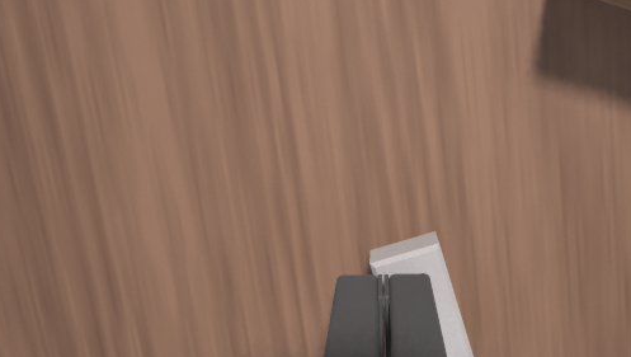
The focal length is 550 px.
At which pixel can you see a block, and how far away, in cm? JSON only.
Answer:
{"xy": [431, 262], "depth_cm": 17.6}

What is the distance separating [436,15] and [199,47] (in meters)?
0.079

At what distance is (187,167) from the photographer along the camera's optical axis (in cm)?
19.6

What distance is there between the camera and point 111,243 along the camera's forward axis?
0.205 metres

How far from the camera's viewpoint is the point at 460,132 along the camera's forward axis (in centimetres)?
18.2

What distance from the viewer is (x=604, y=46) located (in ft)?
0.557

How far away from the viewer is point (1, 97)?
0.198 metres

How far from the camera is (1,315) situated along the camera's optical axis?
0.707 ft

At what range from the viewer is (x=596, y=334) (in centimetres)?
19.1

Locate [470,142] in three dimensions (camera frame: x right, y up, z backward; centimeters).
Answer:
(5.4, 1.2, -18.2)

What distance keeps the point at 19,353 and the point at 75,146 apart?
0.269 ft

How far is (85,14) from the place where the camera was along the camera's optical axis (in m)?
0.189

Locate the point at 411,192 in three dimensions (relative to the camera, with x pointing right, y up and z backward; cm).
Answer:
(3.4, -0.5, -18.8)
